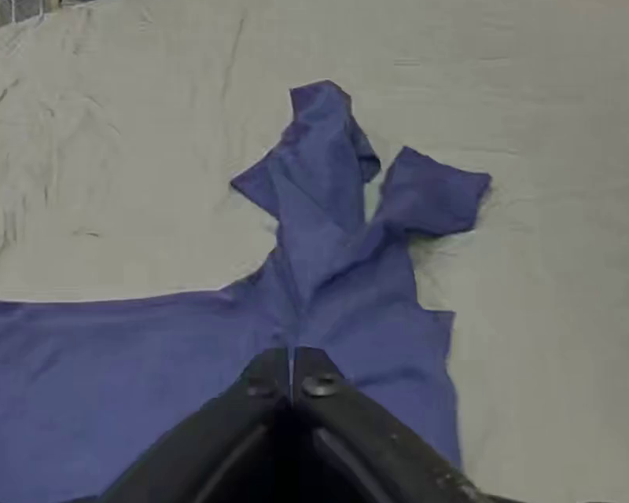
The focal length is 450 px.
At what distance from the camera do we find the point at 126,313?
1.031 ft

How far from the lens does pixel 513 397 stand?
0.839 ft

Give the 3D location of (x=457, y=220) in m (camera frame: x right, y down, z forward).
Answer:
(0.113, -0.022, 0.342)

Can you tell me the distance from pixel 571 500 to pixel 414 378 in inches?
4.89

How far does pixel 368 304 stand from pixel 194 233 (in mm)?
155

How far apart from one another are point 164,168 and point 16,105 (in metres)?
0.34

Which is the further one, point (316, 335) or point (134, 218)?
point (134, 218)

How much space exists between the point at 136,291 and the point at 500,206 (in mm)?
299

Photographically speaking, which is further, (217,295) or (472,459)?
(217,295)

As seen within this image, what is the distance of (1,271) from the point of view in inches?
13.54

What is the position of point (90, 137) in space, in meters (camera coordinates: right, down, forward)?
(-0.261, -0.124, 0.464)

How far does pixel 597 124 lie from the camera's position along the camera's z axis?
15.95 inches

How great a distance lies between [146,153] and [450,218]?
0.30 metres

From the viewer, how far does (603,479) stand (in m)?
0.21

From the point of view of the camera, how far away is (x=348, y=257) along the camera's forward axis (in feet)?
1.08

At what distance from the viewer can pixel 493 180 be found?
0.37 m

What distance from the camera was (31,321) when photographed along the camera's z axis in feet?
1.02

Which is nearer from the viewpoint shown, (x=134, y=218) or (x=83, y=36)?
(x=134, y=218)

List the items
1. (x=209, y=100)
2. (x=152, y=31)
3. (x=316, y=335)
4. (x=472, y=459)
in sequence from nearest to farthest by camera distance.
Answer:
(x=472, y=459) < (x=316, y=335) < (x=209, y=100) < (x=152, y=31)

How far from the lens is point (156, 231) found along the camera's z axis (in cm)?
36.6

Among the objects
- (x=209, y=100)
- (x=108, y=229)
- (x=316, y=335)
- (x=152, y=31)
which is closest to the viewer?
(x=316, y=335)

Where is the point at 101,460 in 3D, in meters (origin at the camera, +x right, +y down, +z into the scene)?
(-0.129, 0.138, 0.246)

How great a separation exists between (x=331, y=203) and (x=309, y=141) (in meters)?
0.07
